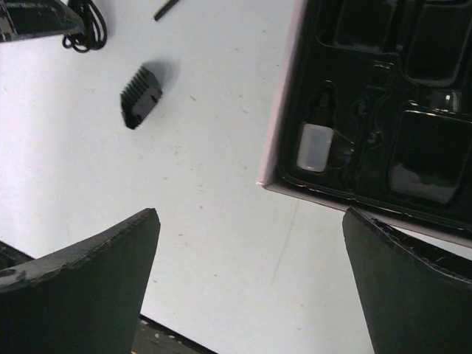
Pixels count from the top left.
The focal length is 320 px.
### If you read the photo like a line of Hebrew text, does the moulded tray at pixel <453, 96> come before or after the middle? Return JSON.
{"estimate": "before"}

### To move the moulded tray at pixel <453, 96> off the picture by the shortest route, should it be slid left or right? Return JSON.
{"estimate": "right"}

